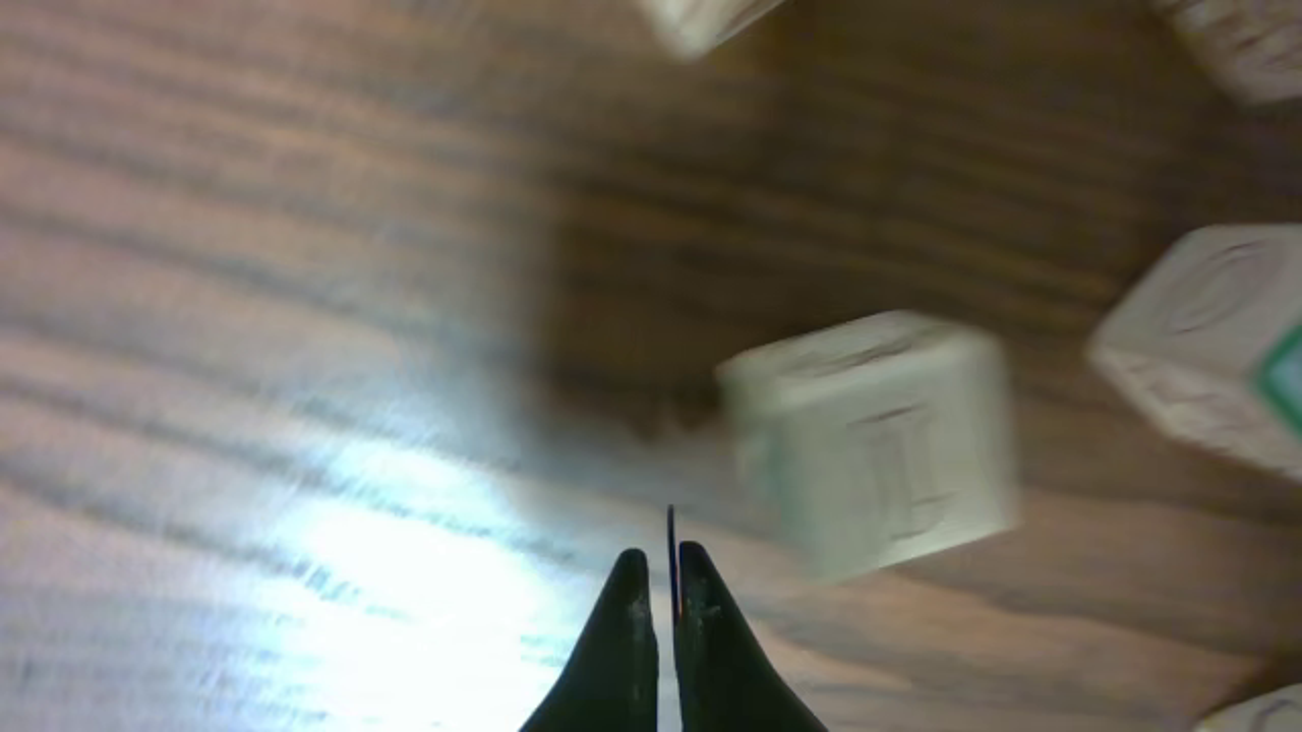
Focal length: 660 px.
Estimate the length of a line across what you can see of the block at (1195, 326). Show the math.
Real size: about 3.8 cm
Edge pixels: (1195, 232), (1195, 444)
Apparent size = 444 - 232 = 212 px
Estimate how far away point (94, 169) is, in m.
0.102
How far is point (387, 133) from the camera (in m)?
0.105
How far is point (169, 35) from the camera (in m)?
0.099
